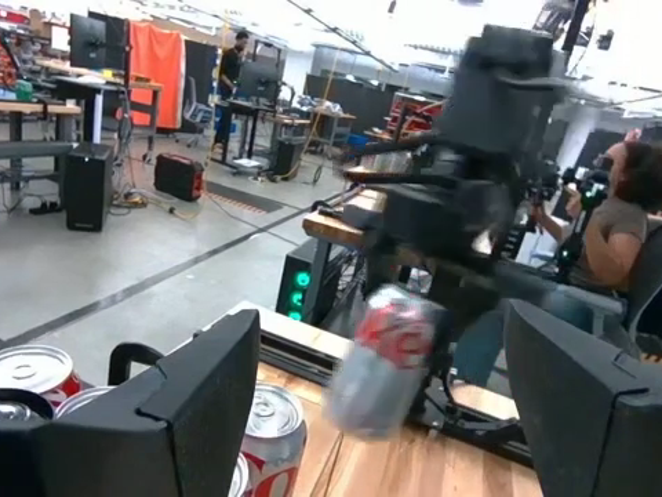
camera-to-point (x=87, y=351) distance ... 2.0 m
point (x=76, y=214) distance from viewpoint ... 3.3 m
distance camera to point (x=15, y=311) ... 2.2 m
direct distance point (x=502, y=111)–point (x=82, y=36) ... 4.7 m
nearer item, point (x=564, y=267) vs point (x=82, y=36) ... Point (x=564, y=267)
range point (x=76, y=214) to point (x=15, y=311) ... 1.3 m
